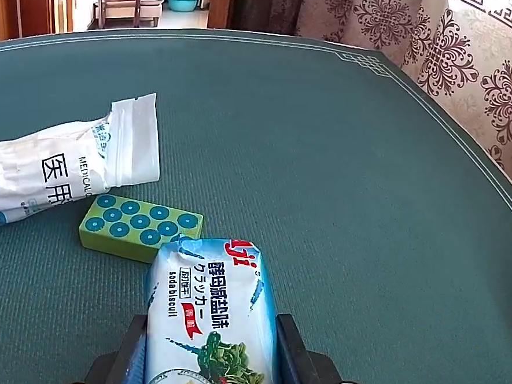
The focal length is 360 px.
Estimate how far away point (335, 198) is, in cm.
23.5
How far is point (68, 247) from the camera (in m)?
0.18
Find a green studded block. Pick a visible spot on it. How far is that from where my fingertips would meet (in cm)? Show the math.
Where the fingertips would meet: at (215, 324), depth ~ 13.1 cm
Green studded block: at (125, 228), depth ~ 17.5 cm
Forward = object depth - fingertip depth = 17.5 - 13.1 = 4.4 cm
Right of the fingertips ~ -4.6 cm
Down from the fingertips ~ -3.6 cm
Straight-line distance = sqrt(forward**2 + right**2 + down**2) = sqrt(4.4**2 + (-4.6)**2 + (-3.6)**2) = 7.3 cm
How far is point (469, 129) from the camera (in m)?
0.42
